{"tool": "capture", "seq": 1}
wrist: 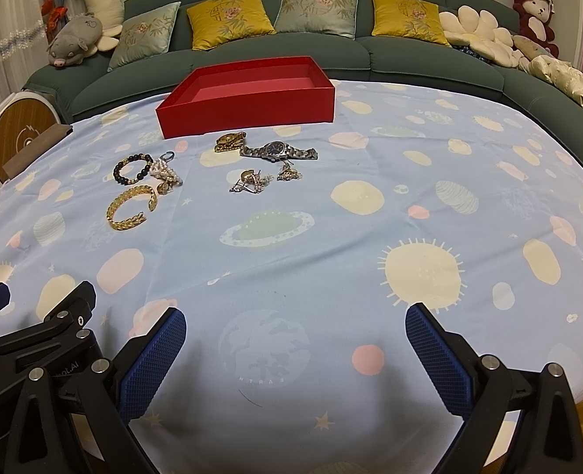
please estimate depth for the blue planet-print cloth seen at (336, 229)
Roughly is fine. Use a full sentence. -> The range from the camera to the blue planet-print cloth seen at (336, 229) is 21 cm.
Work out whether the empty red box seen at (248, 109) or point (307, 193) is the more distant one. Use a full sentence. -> Depth comparison of the empty red box seen at (248, 109) and point (307, 193): the farther is the empty red box seen at (248, 109).
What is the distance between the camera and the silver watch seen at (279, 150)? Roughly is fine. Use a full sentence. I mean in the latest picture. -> As far as I can tell, the silver watch seen at (279, 150) is 28 cm from the camera.
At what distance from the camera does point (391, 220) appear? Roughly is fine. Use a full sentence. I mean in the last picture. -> The scene depth at point (391, 220) is 21 cm.
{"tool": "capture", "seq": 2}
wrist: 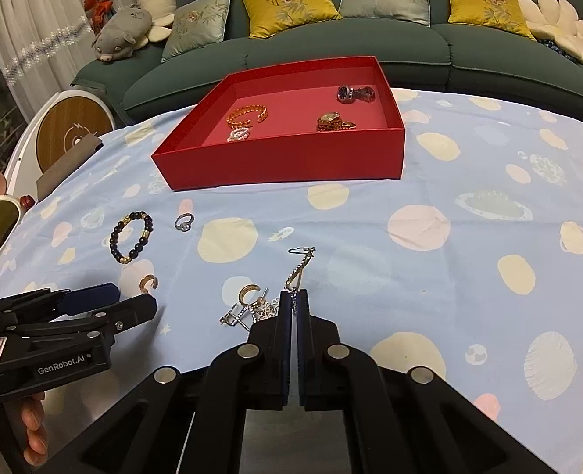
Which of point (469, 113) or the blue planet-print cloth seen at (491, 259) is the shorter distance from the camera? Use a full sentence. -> In the depth comparison of point (469, 113) and the blue planet-print cloth seen at (491, 259), the closer one is the blue planet-print cloth seen at (491, 259).
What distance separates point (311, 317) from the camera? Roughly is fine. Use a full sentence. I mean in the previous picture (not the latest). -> Point (311, 317) has a depth from the camera of 16 cm.
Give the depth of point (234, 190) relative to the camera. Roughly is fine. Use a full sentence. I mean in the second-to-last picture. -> Point (234, 190) sits 25 cm from the camera.
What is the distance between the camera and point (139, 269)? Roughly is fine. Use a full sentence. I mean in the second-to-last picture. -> Relative to the camera, point (139, 269) sits at a depth of 19 cm.
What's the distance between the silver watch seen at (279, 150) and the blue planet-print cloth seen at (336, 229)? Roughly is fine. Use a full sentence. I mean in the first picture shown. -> Measured in 3D, the distance from the silver watch seen at (279, 150) to the blue planet-print cloth seen at (336, 229) is 12 cm.
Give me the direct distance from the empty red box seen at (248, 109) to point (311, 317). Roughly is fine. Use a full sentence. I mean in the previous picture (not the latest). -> The straight-line distance between the empty red box seen at (248, 109) and point (311, 317) is 27 cm.
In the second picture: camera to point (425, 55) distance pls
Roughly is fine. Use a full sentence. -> From the lens, point (425, 55) is about 63 cm away.
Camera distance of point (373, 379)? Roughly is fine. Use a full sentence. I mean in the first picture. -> The scene depth at point (373, 379) is 13 cm.
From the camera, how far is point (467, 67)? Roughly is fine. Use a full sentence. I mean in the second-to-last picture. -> Measured from the camera, point (467, 67) is 81 cm away.
